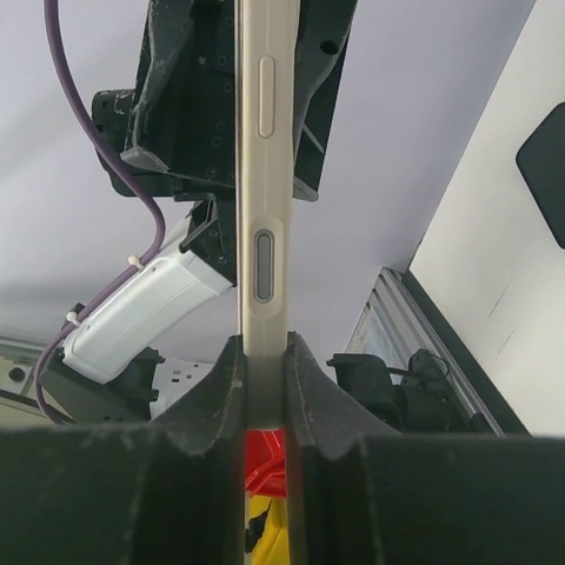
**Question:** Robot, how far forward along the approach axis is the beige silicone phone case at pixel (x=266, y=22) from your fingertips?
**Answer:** 24mm

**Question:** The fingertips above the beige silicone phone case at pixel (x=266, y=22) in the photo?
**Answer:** no

